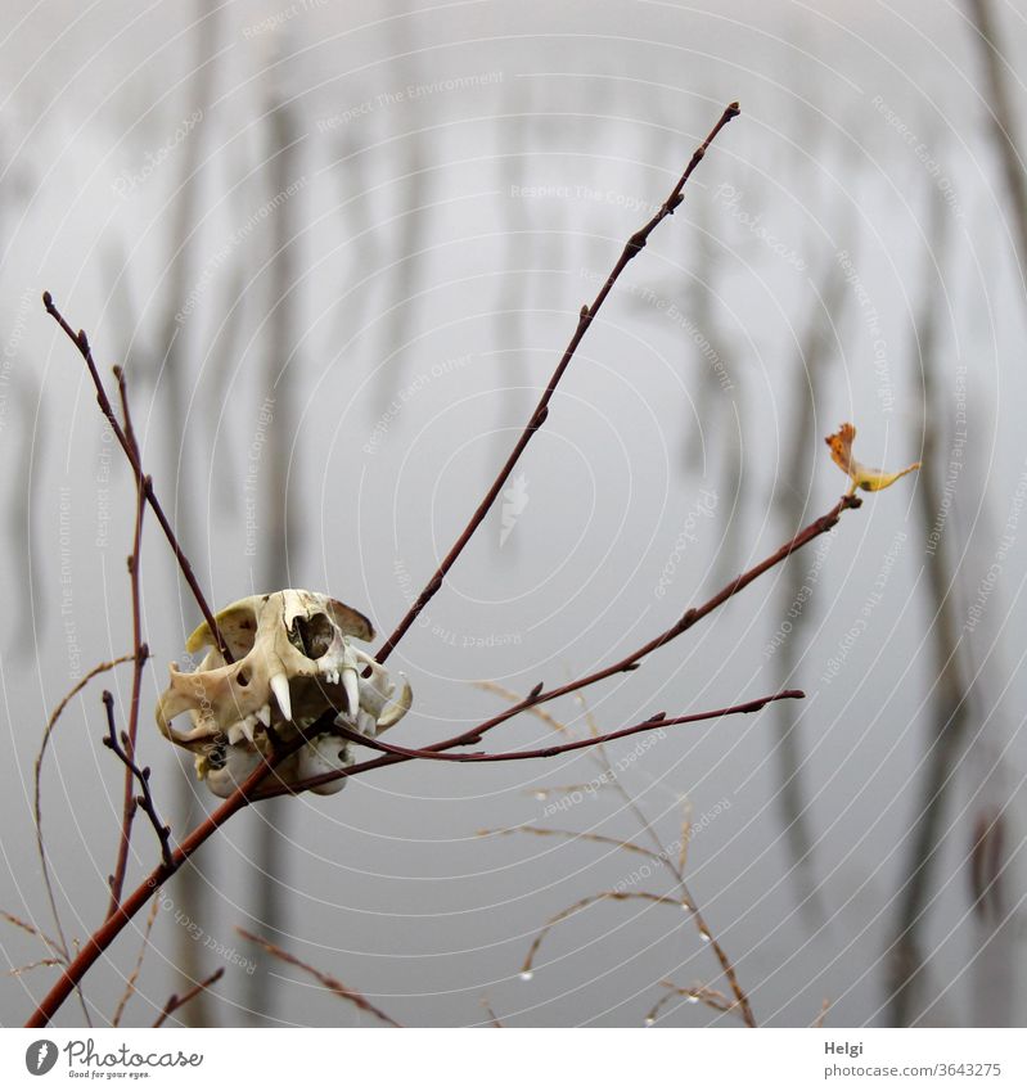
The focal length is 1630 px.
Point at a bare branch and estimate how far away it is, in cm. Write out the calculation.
Pixel: (553, 384)
Opposite edges: (383, 662), (734, 103)
Span in the image = sqrt((734 - 383)^2 + (662 - 103)^2) = 660 px
Physical span: about 18.2 cm
Distance = focal length * physical span / span in the image = 1630 * 18.2 / 660 = 44.9 cm
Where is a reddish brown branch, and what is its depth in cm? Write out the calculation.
Pixel: (366, 766)
Opposite edges: (32, 1017), (855, 503)
Span in the image = sqrt((855 - 32)^2 + (1017 - 503)^2) = 970 px
Physical span: about 26.3 cm
Distance = focal length * physical span / span in the image = 1630 * 26.3 / 970 = 44.2 cm
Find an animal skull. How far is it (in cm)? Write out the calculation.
Pixel: (280, 690)
Opposite edges: (162, 729), (373, 659)
Span in the image = sqrt((373 - 162)^2 + (729 - 659)^2) = 222 px
Physical span: about 5.7 cm
Distance = focal length * physical span / span in the image = 1630 * 5.7 / 222 = 41.9 cm
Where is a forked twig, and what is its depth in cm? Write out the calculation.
Pixel: (393, 638)
Opposite edges: (27, 1023), (734, 111)
Span in the image = sqrt((734 - 27)^2 + (1023 - 111)^2) = 1154 px
Physical span: about 31.3 cm
Distance = focal length * physical span / span in the image = 1630 * 31.3 / 1154 = 44.2 cm
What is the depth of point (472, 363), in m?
0.536
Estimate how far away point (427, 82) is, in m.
0.539
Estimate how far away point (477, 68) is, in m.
0.539
